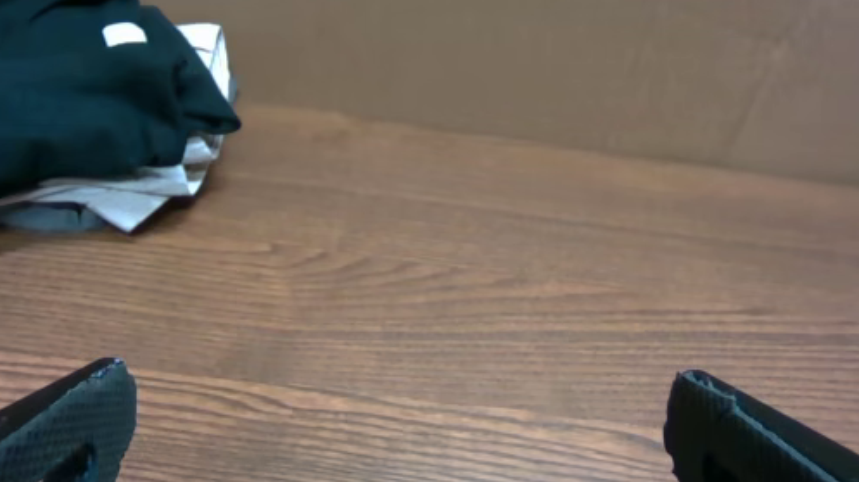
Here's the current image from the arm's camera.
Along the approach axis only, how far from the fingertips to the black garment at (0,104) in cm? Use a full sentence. In the gripper's forward direction, the gap from the tips to the black garment at (0,104) measures 24.4 cm.
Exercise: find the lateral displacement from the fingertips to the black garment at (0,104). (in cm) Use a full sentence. Taken left-right from the claw, the black garment at (0,104) is located 23.7 cm left.
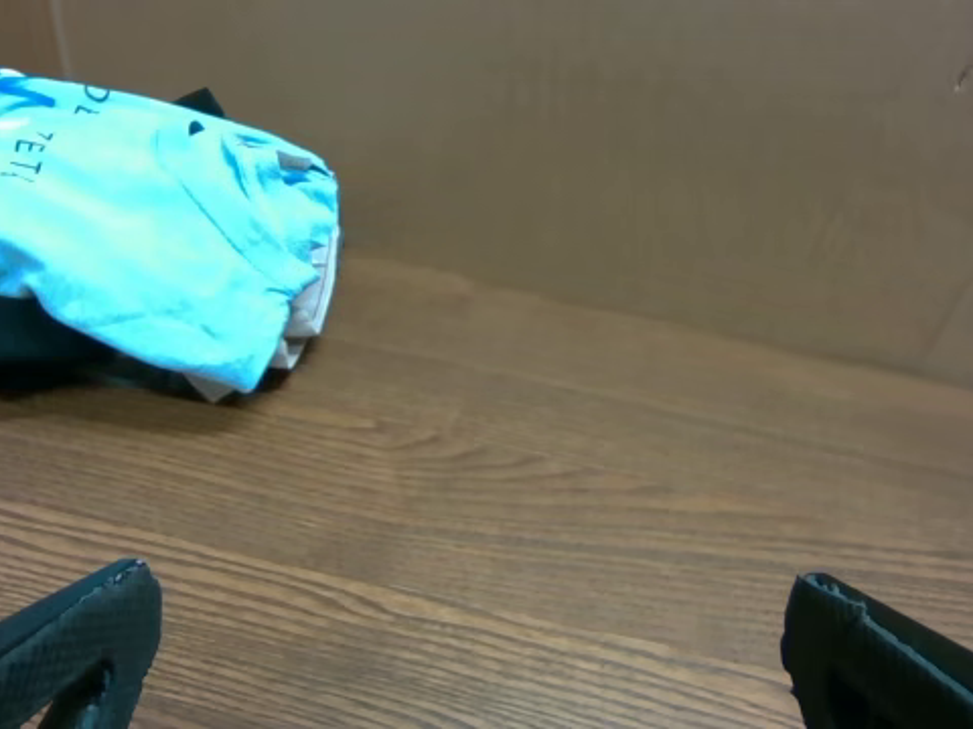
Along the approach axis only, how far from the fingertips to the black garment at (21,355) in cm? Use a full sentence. In the gripper's forward direction, the gap from the tips to the black garment at (21,355) measures 22.3 cm.
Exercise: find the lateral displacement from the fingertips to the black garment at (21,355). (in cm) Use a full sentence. Taken left-right from the claw, the black garment at (21,355) is located 22.7 cm left.
